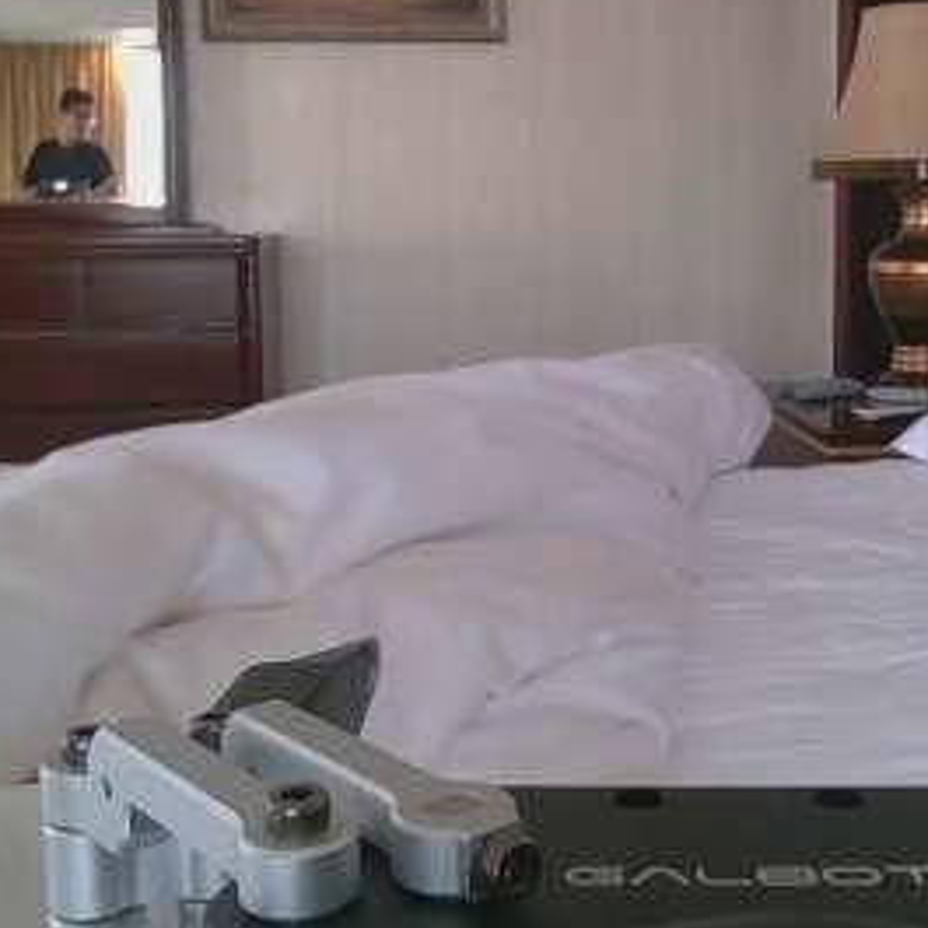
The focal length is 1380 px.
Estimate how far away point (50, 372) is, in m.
3.17
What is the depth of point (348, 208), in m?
3.71
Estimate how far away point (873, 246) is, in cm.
378.4
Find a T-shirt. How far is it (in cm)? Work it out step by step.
Location: (61, 169)
Endpoints: (26, 168), (113, 168)
Apparent size = 113 - 26 = 87 px
Physical size ~ 22.0 cm
Distance from the camera = focal length * physical size / apparent size = 1380 * 22.0 / 87 = 349.0 cm
